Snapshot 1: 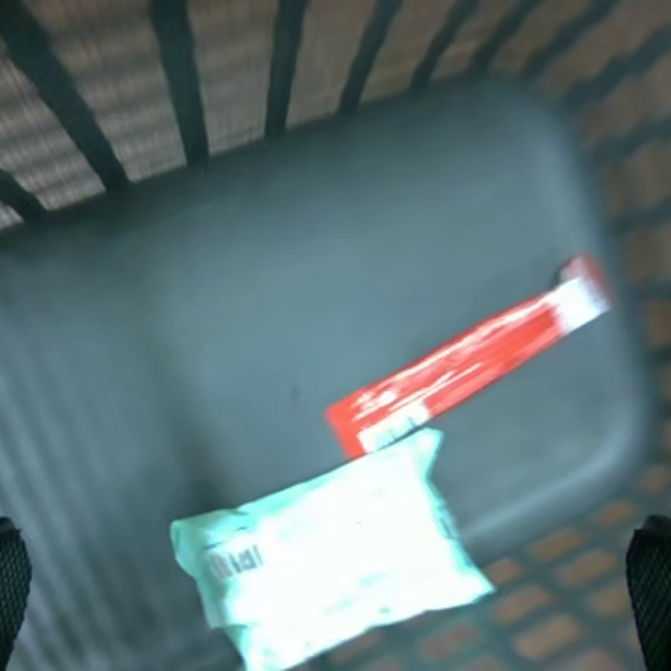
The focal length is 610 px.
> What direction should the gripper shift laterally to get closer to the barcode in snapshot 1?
left
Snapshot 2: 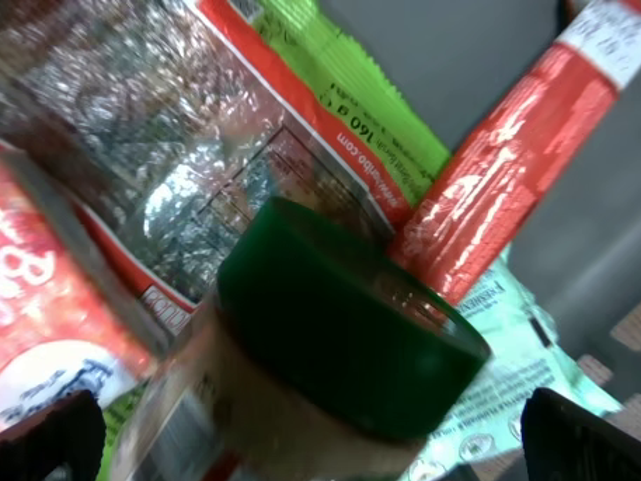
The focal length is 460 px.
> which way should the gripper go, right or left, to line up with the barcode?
left
